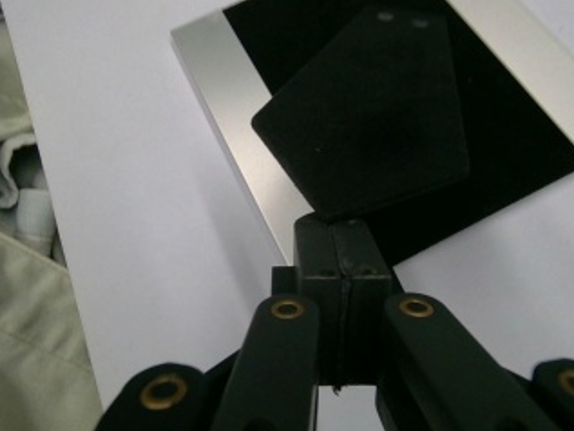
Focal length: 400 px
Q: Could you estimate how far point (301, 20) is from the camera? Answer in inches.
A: About 7.9 in from the camera.
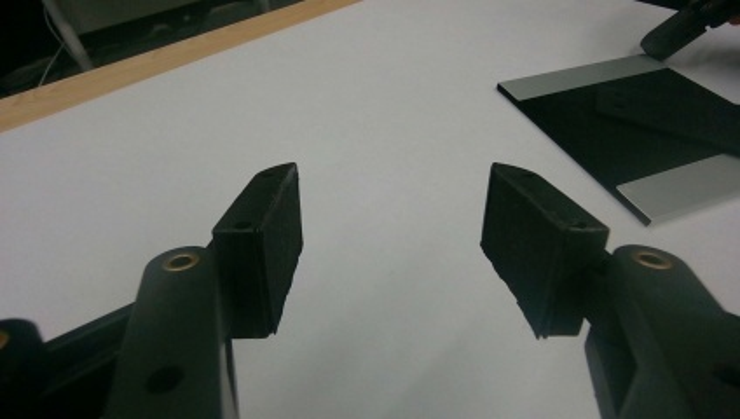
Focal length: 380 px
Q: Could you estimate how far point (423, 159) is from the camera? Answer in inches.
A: About 10.1 in from the camera.
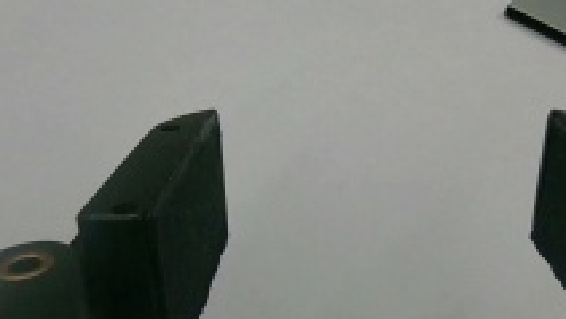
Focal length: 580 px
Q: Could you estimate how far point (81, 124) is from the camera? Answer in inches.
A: About 8.6 in from the camera.
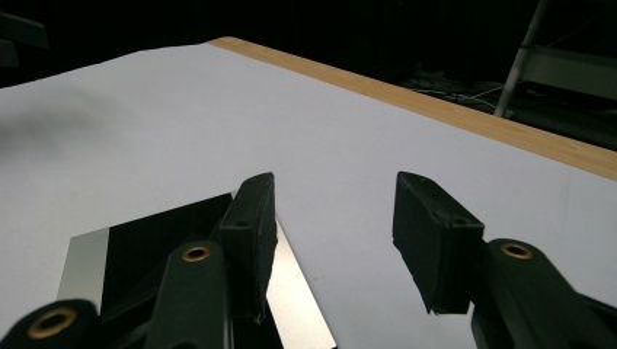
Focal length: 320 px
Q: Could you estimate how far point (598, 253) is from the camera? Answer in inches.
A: About 9.1 in from the camera.
